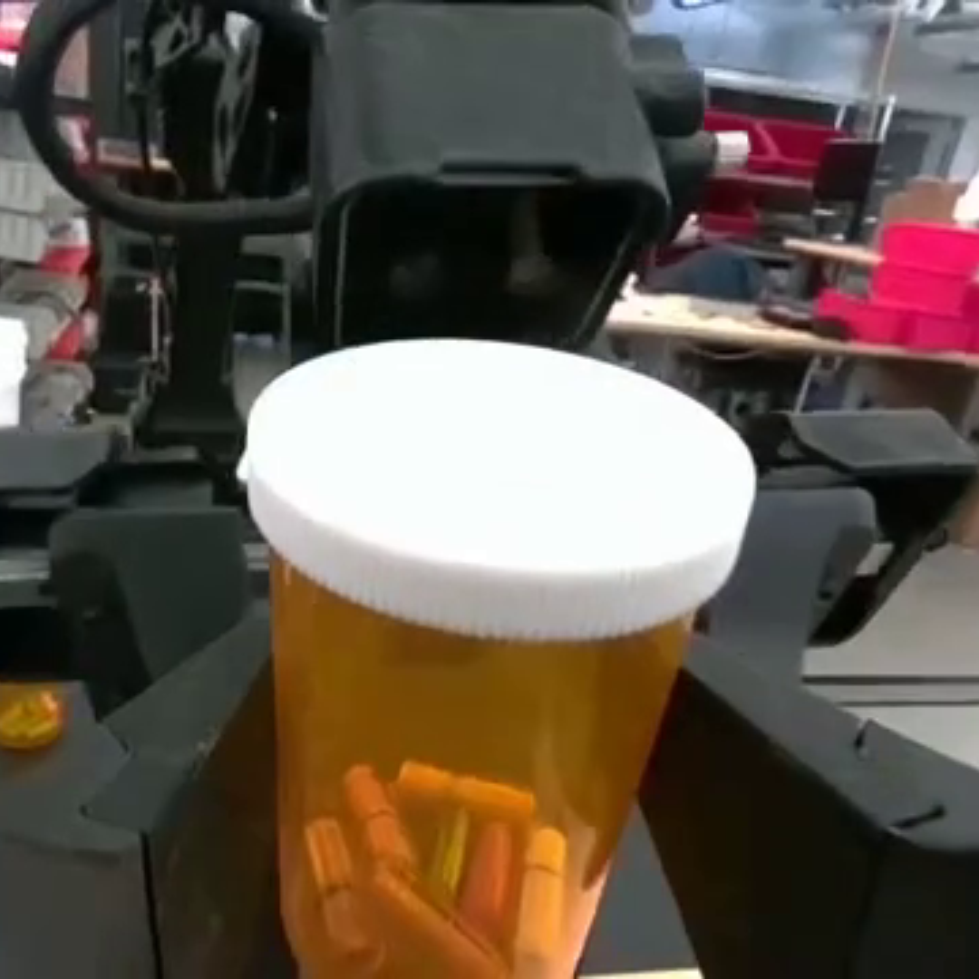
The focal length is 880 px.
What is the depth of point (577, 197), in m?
0.12
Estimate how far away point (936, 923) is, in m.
0.05
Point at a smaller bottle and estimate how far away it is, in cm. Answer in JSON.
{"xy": [25, 705], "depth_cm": 49.9}
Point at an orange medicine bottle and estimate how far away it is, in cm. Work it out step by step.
Position in the image: (504, 493)
Edge pixels: (276, 659), (681, 659)
Apparent size = 681 - 276 = 405 px
Real size ≈ 3.6 cm
Distance = focal length × real size / apparent size = 880 × 3.6 / 405 = 7.8 cm
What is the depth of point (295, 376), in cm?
8.6
